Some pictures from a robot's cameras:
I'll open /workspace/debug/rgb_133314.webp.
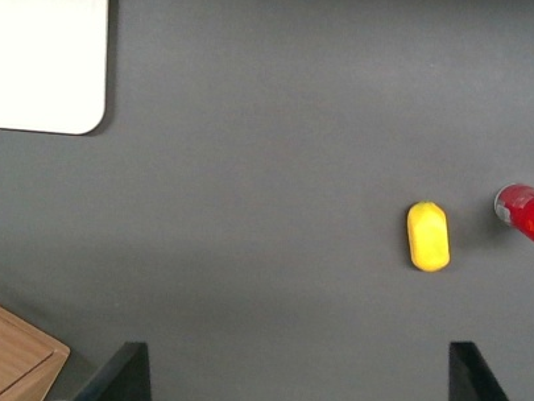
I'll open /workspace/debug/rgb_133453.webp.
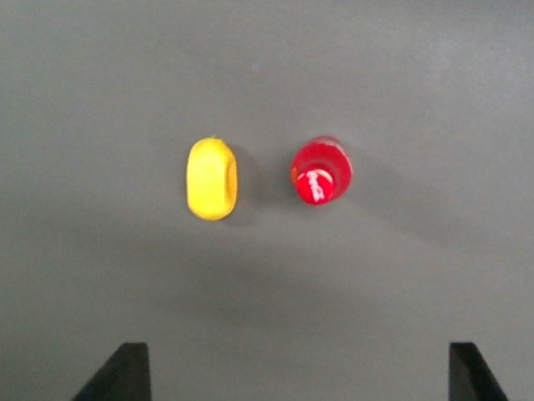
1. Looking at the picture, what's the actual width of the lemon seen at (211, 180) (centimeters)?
5.0
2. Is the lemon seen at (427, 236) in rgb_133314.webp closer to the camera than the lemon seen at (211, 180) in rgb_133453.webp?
no
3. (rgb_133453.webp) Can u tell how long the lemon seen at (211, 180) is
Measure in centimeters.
8.0
